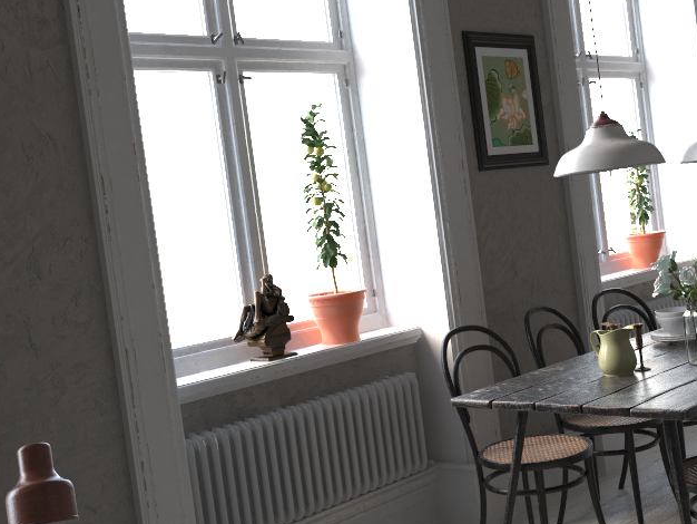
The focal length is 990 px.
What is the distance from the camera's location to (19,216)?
9.53 feet

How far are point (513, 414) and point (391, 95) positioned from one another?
1.52 meters

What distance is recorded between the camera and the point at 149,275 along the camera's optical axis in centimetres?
315

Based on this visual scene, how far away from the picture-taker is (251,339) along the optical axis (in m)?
3.80

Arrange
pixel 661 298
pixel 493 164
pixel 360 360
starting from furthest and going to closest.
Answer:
pixel 661 298 → pixel 493 164 → pixel 360 360

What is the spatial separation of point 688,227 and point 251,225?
10.5 ft

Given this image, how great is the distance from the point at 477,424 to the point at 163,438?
154 cm

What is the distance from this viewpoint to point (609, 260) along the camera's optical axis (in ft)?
18.6

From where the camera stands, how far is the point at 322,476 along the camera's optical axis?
382cm

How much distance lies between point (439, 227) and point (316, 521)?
4.23 ft

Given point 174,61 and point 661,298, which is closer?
point 174,61

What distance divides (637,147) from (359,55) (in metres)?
1.54

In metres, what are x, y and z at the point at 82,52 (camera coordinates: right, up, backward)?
(-0.81, 0.64, -3.04)

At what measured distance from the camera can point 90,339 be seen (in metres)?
3.04

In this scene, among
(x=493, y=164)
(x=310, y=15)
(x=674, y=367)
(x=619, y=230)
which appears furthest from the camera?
(x=619, y=230)

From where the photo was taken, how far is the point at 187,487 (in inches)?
126

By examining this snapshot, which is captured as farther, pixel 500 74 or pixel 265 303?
pixel 500 74

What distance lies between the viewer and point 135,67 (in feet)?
12.0

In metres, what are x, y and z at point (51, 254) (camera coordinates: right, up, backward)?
(-0.88, 0.02, -2.97)

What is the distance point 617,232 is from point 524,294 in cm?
823

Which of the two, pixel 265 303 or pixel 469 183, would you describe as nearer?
pixel 265 303

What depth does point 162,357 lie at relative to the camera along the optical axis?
124 inches

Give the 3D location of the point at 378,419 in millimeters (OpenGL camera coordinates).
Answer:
(120, -637, -3983)
